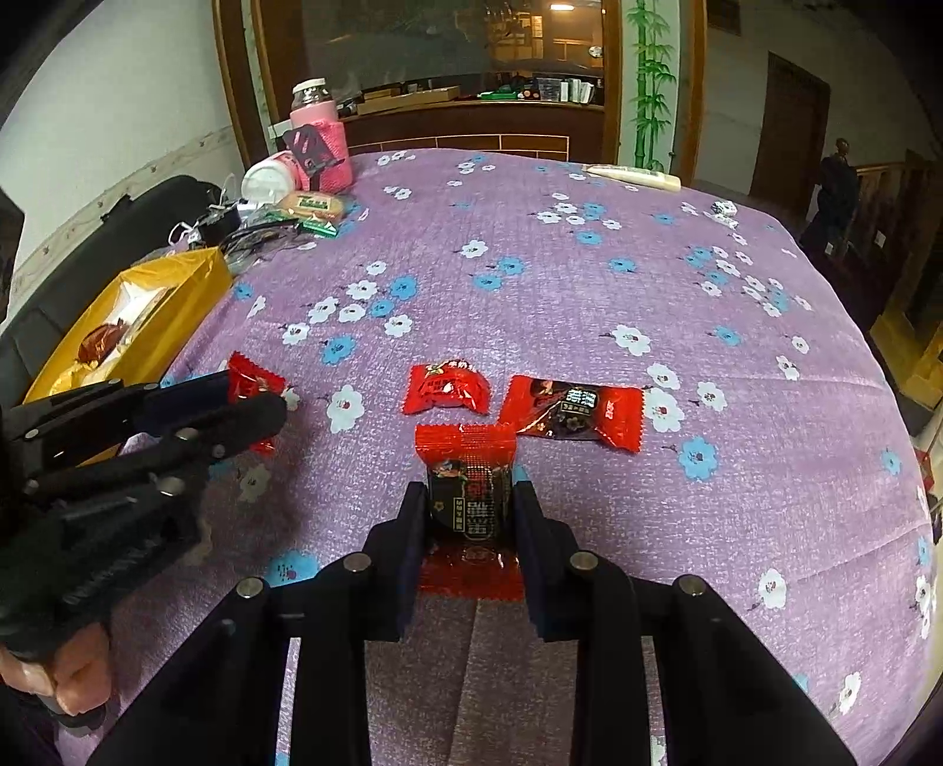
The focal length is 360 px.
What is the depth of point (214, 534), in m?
0.129
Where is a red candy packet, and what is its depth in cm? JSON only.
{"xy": [250, 379], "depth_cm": 13.4}
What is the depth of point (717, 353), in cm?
18.4
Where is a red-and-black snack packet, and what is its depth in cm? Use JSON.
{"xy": [538, 408], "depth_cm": 15.9}
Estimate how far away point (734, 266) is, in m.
0.251
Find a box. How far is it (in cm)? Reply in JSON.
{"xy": [443, 94], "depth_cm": 80.1}
